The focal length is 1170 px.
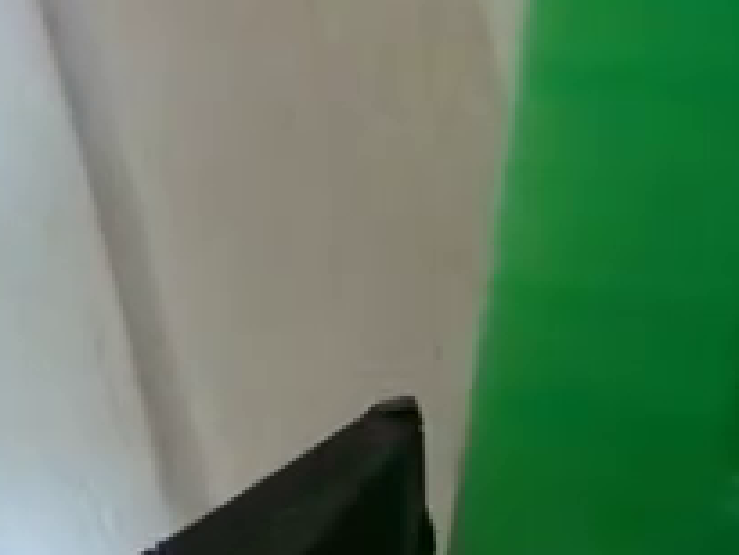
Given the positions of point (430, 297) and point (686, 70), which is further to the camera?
point (430, 297)

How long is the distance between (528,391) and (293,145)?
0.051m

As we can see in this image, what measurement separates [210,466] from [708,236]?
0.079 metres

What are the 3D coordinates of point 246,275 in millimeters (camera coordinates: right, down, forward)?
(-12, 0, 128)

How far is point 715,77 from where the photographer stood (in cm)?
7.0

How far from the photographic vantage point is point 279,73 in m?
0.121

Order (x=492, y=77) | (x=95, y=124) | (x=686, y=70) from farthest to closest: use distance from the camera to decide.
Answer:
(x=95, y=124) > (x=492, y=77) > (x=686, y=70)

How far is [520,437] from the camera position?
80mm

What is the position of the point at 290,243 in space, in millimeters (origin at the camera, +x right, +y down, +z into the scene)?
(-8, -4, 125)

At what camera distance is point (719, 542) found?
0.272 feet

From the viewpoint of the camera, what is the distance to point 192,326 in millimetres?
133

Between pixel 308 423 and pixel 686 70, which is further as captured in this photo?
pixel 308 423

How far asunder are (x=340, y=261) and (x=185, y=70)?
0.083ft

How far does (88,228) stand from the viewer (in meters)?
0.136

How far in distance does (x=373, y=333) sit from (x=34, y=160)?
4.3 cm

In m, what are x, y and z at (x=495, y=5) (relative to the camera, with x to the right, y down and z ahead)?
(0.012, -0.026, 0.109)

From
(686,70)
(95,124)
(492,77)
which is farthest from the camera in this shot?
(95,124)

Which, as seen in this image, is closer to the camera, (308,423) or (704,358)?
(704,358)

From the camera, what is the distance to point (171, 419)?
0.138 m

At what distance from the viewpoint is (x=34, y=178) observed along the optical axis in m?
0.137

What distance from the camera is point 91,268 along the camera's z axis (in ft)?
0.449

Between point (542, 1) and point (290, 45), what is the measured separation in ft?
0.167
